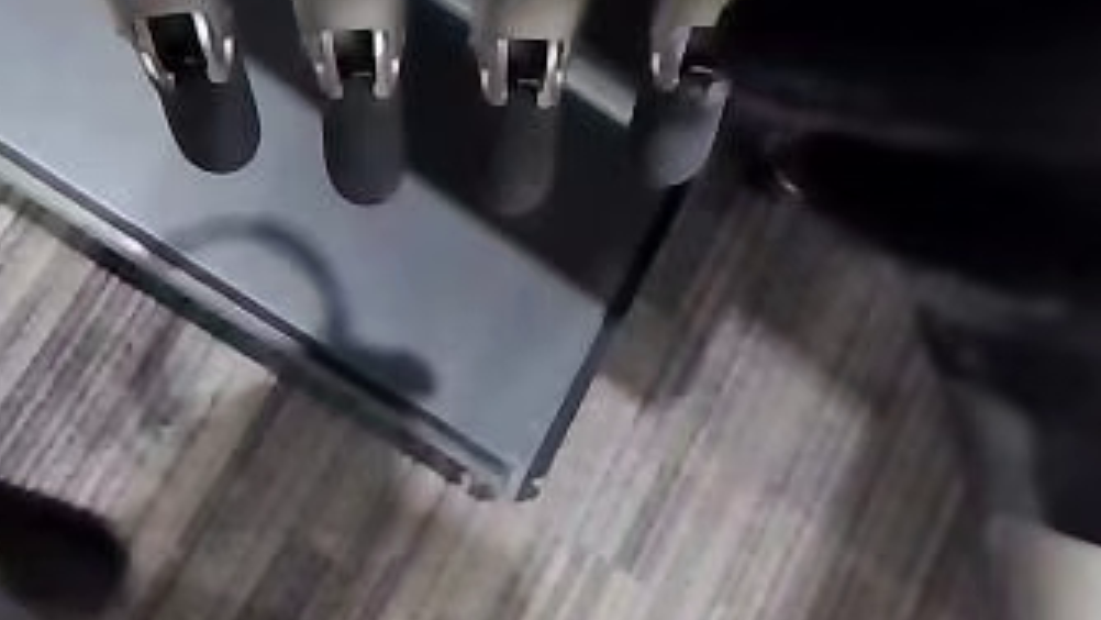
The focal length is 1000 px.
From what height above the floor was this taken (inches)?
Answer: 23.5 inches
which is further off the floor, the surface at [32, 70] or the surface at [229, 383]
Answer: The surface at [32, 70]
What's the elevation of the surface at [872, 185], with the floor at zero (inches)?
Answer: 21.3 inches
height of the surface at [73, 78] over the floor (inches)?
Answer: 5.6 inches
